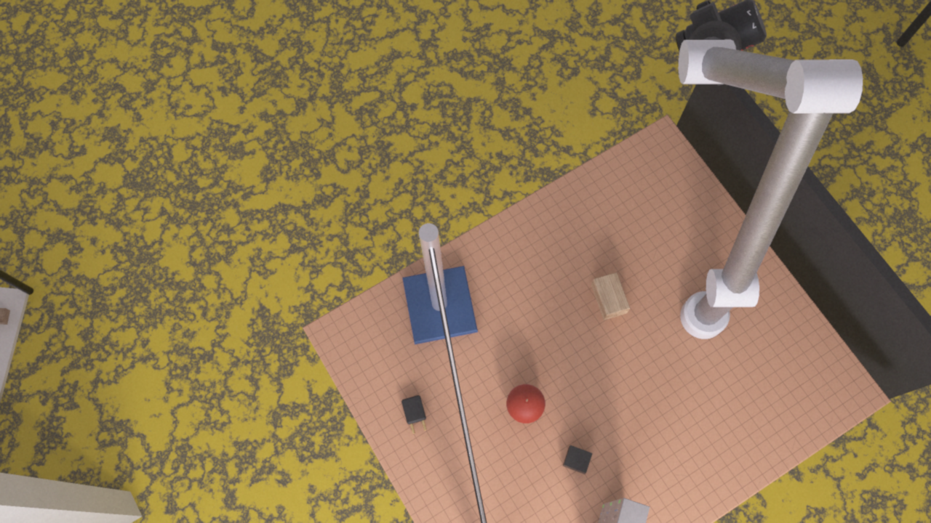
Which is more close to camera, the spot at (723,31) or the charger at pixel (414,411)?
the spot at (723,31)
How far is the block at pixel (577,459) away from the spot at (460,269), in metres?
0.36 meters
Which is further off, the spot at (738,250) or the spot at (40,487)?
the spot at (40,487)
Which is the closer of the two, the spot at (538,98) or the spot at (460,269)?
the spot at (460,269)
How long would a straight line from the spot at (17,195) to the charger at pixel (414,411) be, in metres?
1.71 meters
Looking at this photo, is the spot at (17,195) or the spot at (550,293) farther from where the picture was taken?
the spot at (17,195)
